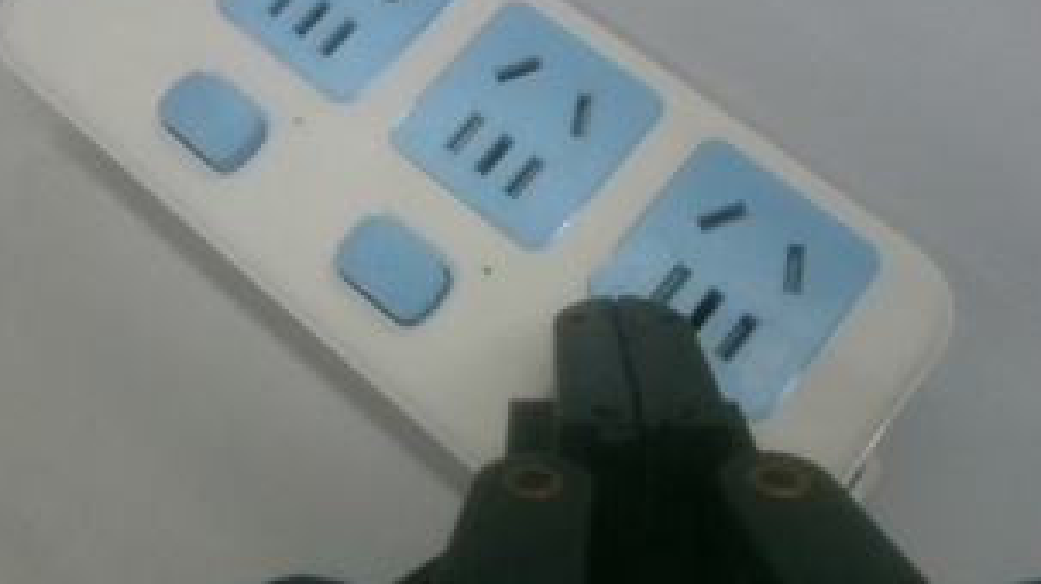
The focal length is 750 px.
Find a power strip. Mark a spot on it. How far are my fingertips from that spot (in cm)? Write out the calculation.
Where the fingertips would meet: pixel (607, 352), depth ≈ 11.2 cm
Power strip: pixel (413, 142), depth ≈ 12.3 cm
Ahead = object depth - fingertip depth = 12.3 - 11.2 = 1.1 cm
Right of the fingertips ≈ -3.1 cm
Down from the fingertips ≈ -3.4 cm
Straight-line distance = √(ahead² + right² + down²) = √(1.1² + (-3.1)² + (-3.4)²) = 4.7 cm
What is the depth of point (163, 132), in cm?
12.6
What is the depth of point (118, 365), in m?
0.147
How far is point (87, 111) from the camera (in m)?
0.128
